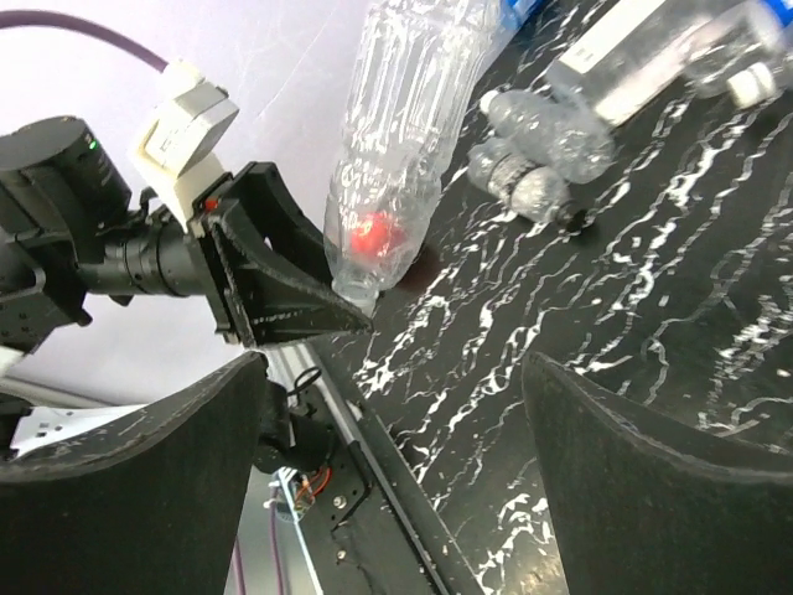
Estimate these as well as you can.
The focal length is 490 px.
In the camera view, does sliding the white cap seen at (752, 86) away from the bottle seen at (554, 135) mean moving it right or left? Right.
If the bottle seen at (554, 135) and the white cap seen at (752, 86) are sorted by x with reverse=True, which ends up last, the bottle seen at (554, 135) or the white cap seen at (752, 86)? The bottle.
